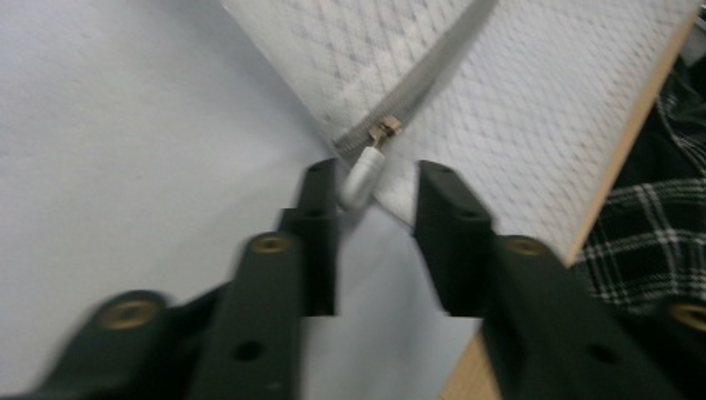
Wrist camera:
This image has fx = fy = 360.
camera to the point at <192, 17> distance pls 125 millimeters from the camera.
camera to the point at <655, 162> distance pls 256 millimeters from the camera.
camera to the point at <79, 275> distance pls 95 millimeters from the camera.
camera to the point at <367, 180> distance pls 105 millimeters from the camera.
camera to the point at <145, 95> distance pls 113 millimeters from the camera.
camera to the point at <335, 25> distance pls 105 millimeters from the camera.
